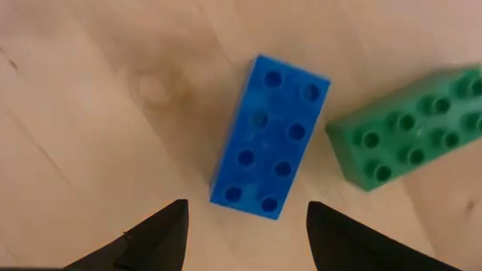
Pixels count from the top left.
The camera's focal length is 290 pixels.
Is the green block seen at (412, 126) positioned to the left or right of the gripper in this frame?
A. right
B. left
A.
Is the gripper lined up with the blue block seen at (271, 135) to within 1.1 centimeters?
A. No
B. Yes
A.
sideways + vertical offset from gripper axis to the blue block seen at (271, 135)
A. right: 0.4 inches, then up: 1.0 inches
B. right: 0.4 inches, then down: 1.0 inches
A.
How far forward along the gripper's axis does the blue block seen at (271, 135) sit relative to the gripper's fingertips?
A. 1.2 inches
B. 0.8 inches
B.
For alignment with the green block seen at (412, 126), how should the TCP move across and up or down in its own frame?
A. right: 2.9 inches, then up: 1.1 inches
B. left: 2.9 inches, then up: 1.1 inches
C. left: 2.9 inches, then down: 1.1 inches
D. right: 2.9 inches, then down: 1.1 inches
A.
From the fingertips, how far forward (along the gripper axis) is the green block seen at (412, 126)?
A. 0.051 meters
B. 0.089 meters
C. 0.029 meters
C.
